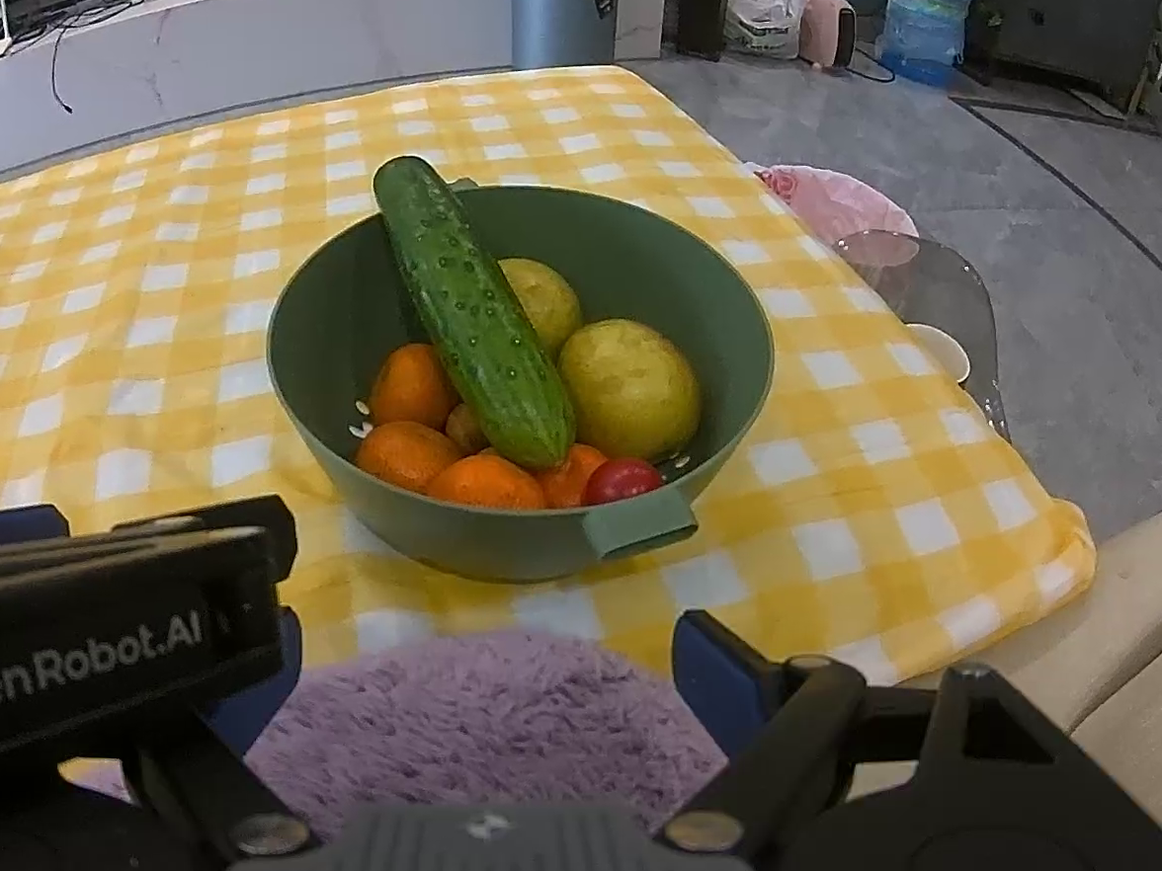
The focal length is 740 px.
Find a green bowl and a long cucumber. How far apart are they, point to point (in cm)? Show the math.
Green bowl: pixel (718, 294), depth ~ 30.8 cm
Long cucumber: pixel (471, 314), depth ~ 27.8 cm
Difference in the image plane ~ 10.8 cm
Depth difference = 30.8 - 27.8 = 3.0 cm
Total distance = sqrt(difference in the image plane**2 + depth difference**2) = sqrt(10.8**2 + 3.0**2) = 11.2 cm
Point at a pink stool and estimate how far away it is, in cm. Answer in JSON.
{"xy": [837, 205], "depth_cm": 87.5}
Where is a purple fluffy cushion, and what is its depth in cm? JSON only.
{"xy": [491, 719], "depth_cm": 16.5}
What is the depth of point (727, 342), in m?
0.30
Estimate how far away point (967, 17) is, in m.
1.77
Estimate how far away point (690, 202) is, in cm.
48.5
